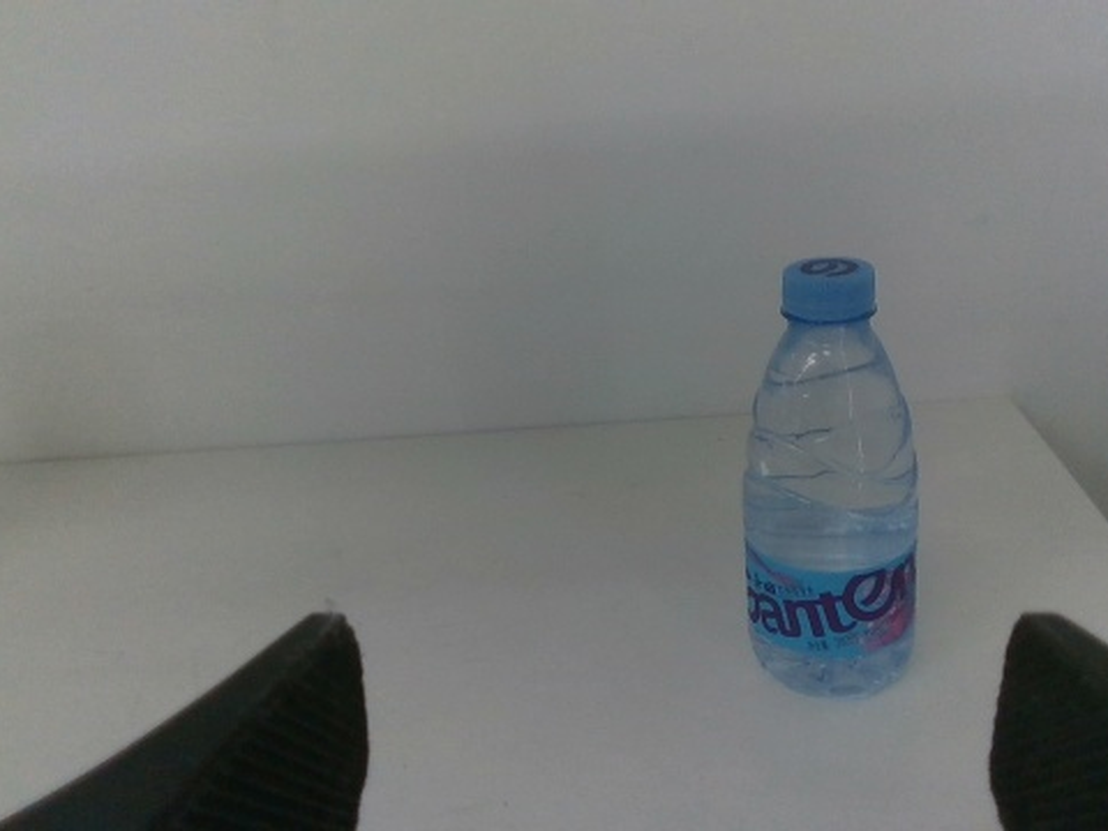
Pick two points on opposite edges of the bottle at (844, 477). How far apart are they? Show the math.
True size ≈ 6.2 cm
Opposite edges: (744, 477), (915, 477)
Size in pixels = 915 − 744 = 171 px
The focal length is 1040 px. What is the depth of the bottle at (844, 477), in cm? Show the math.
Depth = focal length × true size ÷ size in pixels = 1040 × 6.2 ÷ 171 = 37.7 cm
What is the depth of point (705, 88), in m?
0.58
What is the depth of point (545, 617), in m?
0.47
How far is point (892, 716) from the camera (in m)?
0.40
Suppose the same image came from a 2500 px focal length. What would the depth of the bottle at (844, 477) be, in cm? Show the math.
Depth = focal length × true size ÷ size in pixels = 2500 × 6.2 ÷ 171 = 90.6 cm
